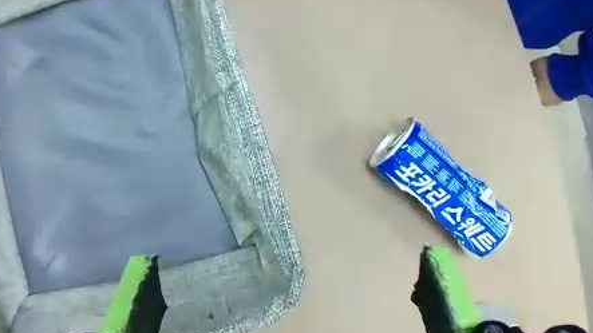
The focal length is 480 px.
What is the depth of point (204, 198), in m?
0.354
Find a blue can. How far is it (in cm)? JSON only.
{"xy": [442, 189], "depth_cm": 35.8}
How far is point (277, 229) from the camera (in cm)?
25.8
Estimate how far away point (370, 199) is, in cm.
38.9
